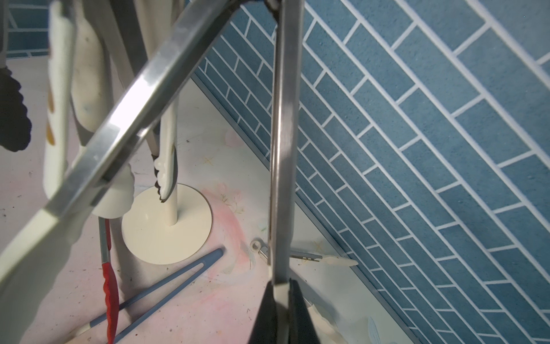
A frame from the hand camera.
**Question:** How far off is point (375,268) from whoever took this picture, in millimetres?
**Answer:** 498 millimetres

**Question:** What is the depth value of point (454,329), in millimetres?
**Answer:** 422 millimetres

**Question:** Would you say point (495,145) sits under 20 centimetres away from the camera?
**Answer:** nope

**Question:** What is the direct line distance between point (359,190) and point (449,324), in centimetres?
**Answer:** 34.0 centimetres

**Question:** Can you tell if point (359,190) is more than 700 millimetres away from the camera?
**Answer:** nope

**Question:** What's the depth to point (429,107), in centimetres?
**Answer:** 29.5 centimetres

